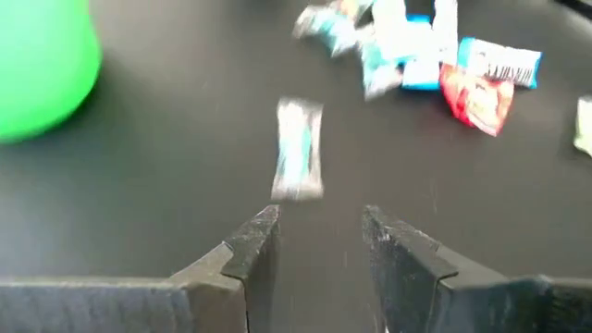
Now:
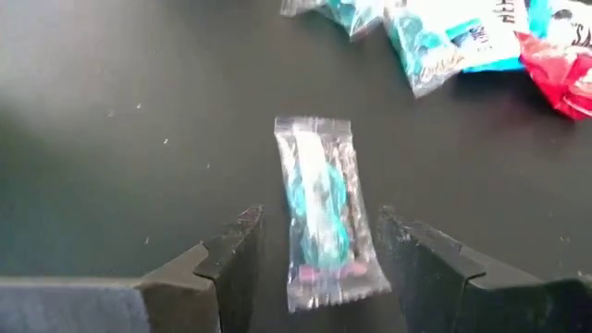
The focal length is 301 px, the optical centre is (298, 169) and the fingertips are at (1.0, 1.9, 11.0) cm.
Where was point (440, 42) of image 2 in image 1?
[390, 65]
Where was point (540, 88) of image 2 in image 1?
[449, 103]
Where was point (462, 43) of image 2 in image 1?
[405, 68]
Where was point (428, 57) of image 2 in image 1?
[379, 74]
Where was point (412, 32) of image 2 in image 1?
[372, 57]
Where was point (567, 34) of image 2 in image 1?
[482, 68]
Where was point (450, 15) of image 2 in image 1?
[401, 48]
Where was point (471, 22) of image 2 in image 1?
[414, 54]
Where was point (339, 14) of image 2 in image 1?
[328, 41]
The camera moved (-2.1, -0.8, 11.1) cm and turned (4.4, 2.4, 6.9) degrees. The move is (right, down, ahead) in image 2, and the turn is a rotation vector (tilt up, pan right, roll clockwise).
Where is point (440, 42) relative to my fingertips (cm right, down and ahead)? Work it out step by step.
Same point in image 1: (390, 65)
Lens distortion: small
With the camera's turn undone = (390, 65) rotated by (-4.4, -2.4, -6.9) degrees = (363, 82)
Disparity in x = 363 - 440 = -77 px
Pixels from centre = 363 - 298 = 65 px
Depth = (focal length · move right - pixels from centre · move ahead) / disparity = (301 · (-2.1) - 65 · 11.1) / (-77) = (-632.1 - 721.5) / (-77) = -1353.6 / (-77) = 17.6 cm
Right of the camera ≈ 8.4 cm
Down from the camera ≈ -7.5 cm
Offset = (right, down, depth) - fingertips = (8.4, -7.5, 17.6) - (1.0, 1.9, 11.0) = (7.4, -9.4, 6.6) cm
Between the fingers? no
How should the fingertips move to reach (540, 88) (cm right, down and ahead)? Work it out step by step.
Same point in image 1: (449, 103)
Lens distortion: small
With the camera's turn undone = (449, 103) rotated by (-4.4, -2.4, -6.9) degrees = (424, 112)
Disparity in x = 424 - 540 = -116 px
Pixels from centre = 424 - 298 = 126 px
Depth = (focal length · move right - pixels from centre · move ahead) / disparity = (301 · (-2.1) - 126 · 11.1) / (-116) = (-632.1 - 1398.6) / (-116) = -2030.7 / (-116) = 17.5 cm
Right of the camera ≈ 14.3 cm
Down from the camera ≈ -4.8 cm
Offset = (right, down, depth) - fingertips = (14.3, -4.8, 17.5) - (1.0, 1.9, 11.0) = (13.3, -6.7, 6.5) cm
Between the fingers? no
